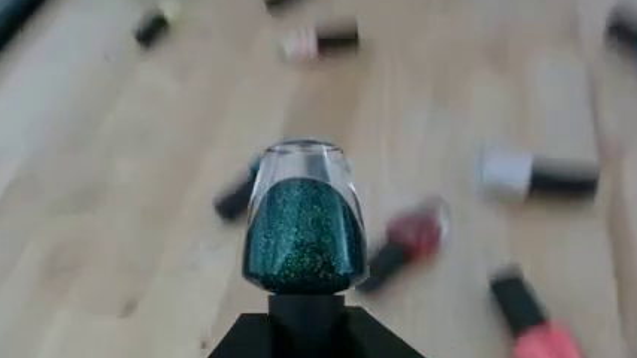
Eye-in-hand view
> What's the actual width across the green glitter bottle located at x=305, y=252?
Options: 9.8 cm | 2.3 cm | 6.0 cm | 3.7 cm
2.3 cm
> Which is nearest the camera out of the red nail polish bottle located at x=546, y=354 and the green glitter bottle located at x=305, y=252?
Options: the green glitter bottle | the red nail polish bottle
the green glitter bottle
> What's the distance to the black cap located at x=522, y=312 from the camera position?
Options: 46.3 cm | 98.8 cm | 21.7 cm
21.7 cm
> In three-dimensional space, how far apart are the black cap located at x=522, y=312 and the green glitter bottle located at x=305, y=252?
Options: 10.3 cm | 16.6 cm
16.6 cm
